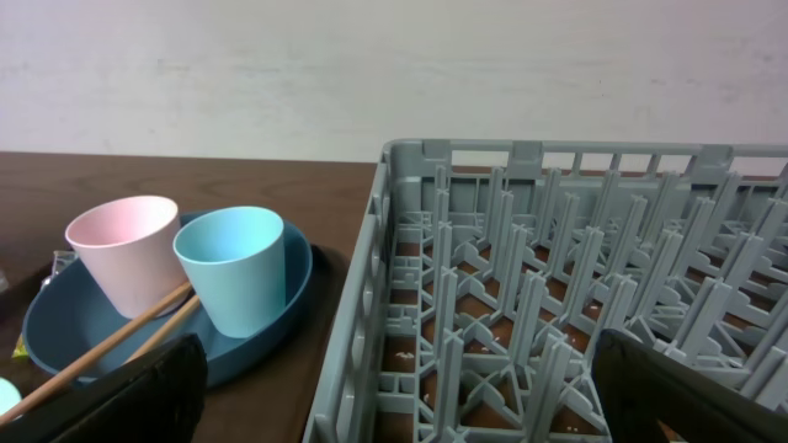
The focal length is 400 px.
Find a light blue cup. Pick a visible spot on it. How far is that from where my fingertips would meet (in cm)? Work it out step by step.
Where the fingertips would meet: at (389, 366), depth ≈ 9.5 cm
Light blue cup: at (228, 245), depth ≈ 31.6 cm
Forward = object depth - fingertip depth = 31.6 - 9.5 = 22.1 cm
Right of the fingertips ≈ -12.8 cm
Down from the fingertips ≈ -1.5 cm
Straight-line distance = √(forward² + right² + down²) = √(22.1² + (-12.8)² + (-1.5)²) = 25.6 cm
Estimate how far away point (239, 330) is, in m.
0.30
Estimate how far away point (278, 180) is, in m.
0.57
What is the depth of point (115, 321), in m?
0.32
